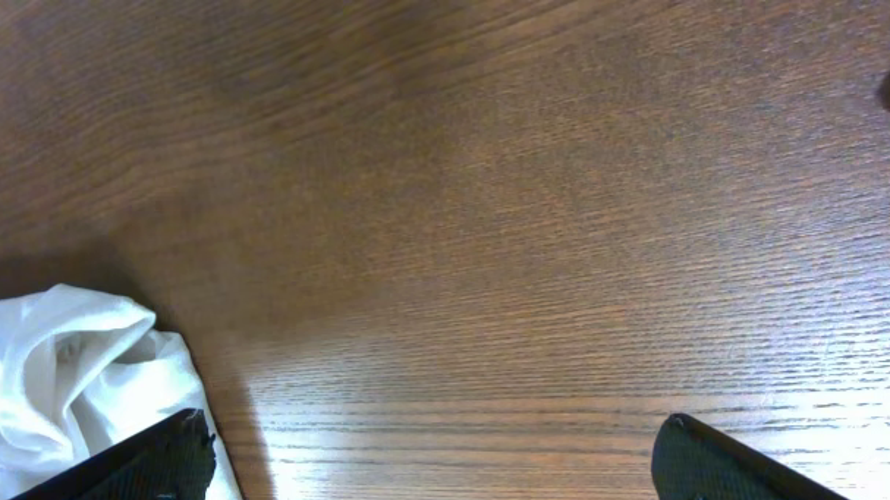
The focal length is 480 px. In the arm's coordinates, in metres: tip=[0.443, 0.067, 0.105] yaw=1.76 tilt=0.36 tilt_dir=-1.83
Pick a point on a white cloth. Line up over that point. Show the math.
White cloth: pixel (79, 376)
Spot straight below the gripper: (521, 277)
Gap right in the picture ~ -0.218 m
Gap up in the picture ~ -0.064 m
Picture right, in the arm's axes = (cos(yaw), sin(yaw)) = (cos(1.76), sin(1.76)) = (-0.188, 0.982)
Picture up, in the arm's axes = (-sin(yaw), cos(yaw)) = (-0.982, -0.188)
Move = gap right * picture right + gap up * picture up = -0.218 * (-0.188, 0.982) + (-0.064) * (-0.982, -0.188) = (0.104, -0.202) m
Target = tip + move = (0.443, 0.067) + (0.104, -0.202) = (0.547, -0.135) m
Distance to move = sqrt(0.104**2 + (-0.202)**2) = 0.227 m
Lined up already (within 0.02 m)? 0.227 >= 0.02, so no
